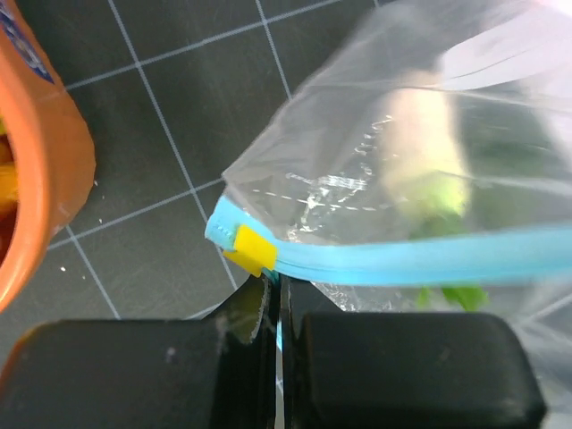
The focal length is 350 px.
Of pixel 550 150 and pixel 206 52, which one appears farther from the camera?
pixel 550 150

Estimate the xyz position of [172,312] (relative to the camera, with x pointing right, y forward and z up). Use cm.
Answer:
(-10.4, 32.0, -8.8)

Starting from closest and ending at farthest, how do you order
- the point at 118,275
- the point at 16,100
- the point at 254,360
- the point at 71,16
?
the point at 254,360 → the point at 16,100 → the point at 71,16 → the point at 118,275

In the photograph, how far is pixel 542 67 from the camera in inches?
13.05

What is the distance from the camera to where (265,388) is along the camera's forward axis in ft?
0.203

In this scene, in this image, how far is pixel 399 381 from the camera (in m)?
0.031

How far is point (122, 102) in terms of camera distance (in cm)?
27.6

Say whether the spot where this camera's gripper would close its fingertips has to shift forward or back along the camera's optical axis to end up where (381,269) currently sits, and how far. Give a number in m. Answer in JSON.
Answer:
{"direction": "back", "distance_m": 0.032}

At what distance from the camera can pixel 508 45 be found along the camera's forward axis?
0.328 m

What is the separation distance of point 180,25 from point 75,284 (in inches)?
9.06

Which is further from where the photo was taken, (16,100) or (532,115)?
(532,115)

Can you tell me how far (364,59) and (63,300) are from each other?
0.337m

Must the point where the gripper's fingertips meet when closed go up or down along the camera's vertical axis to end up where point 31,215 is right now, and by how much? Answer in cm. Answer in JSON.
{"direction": "up", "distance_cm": 1.8}

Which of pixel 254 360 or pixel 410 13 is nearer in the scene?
pixel 254 360

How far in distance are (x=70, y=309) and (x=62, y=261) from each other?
4.4cm

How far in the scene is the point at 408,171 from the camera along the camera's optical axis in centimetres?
31.5

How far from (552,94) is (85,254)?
45.2cm

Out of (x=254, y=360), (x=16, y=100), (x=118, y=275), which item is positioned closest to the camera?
(x=254, y=360)

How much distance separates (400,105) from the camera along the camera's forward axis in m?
0.322

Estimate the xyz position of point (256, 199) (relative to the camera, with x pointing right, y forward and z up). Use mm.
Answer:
(-27, 306, 14)

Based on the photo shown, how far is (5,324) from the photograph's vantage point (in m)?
0.287

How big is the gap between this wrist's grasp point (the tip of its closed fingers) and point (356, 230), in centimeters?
16.1

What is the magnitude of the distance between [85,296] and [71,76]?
0.585 ft

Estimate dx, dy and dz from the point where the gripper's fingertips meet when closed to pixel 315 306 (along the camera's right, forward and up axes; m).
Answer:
(0.010, -0.062, -0.004)

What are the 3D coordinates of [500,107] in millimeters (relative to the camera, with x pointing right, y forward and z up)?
(205, 335, 105)

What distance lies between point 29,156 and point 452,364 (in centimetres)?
14.4

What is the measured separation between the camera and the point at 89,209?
28.5 centimetres
